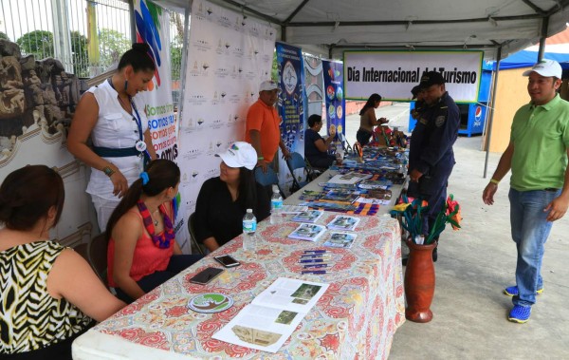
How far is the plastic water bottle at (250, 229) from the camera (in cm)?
206.1
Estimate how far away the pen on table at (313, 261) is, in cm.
186.7
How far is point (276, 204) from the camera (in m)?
2.604
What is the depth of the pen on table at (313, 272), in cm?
175.1
